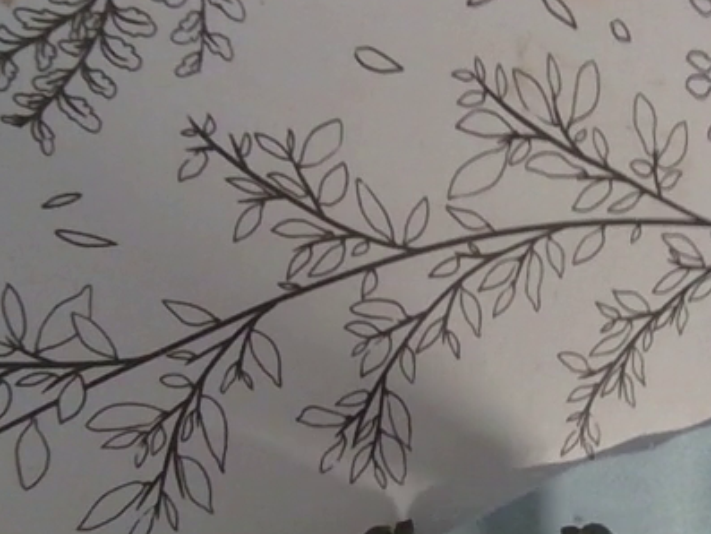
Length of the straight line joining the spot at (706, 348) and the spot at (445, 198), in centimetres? 4.4
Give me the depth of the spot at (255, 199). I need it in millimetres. 90
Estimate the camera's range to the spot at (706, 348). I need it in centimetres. 10.3
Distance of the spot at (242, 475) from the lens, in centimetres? 9.3
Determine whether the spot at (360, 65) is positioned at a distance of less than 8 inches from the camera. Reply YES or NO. YES
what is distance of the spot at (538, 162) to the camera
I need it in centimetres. 9.6
